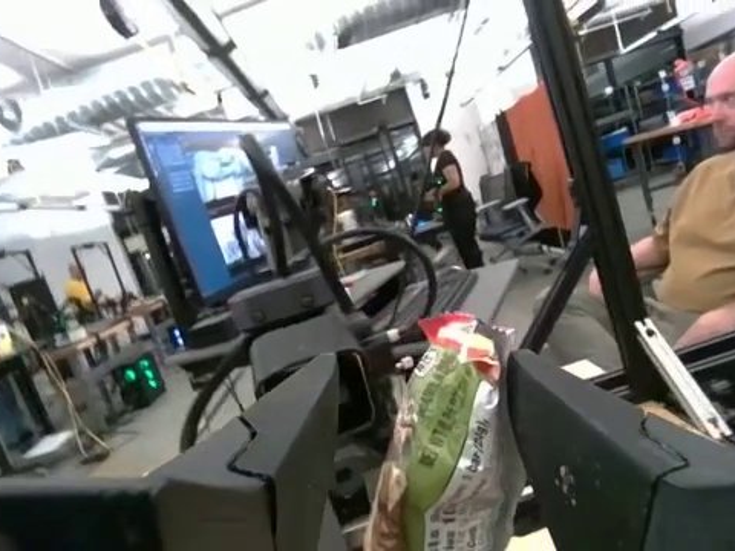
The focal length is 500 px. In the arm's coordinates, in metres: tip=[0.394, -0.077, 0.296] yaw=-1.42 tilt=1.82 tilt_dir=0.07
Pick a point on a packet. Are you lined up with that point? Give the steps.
Packet: pixel (452, 476)
Where the gripper would land if lowered straight down: (419, 366)
Offset right in the image ≈ 0.000 m
Offset up in the image ≈ -0.014 m
Image right, in the arm's axes = (cos(yaw), sin(yaw)) = (cos(-1.42), sin(-1.42)) = (0.150, -0.989)
Image up, in the arm's axes = (-sin(yaw), cos(yaw)) = (0.989, 0.150)
Move = offset right · image right + offset up · image up = 0.000 · (0.150, -0.989) + (-0.014) · (0.989, 0.150) = (-0.014, -0.002) m
Target = tip + move = (0.394, -0.077) + (-0.014, -0.002) = (0.380, -0.079) m
Distance to move = √((-0.014)² + (-0.002)²) = 0.014 m
Lined up (within 0.02 m)? 0.014 < 0.02, so yes
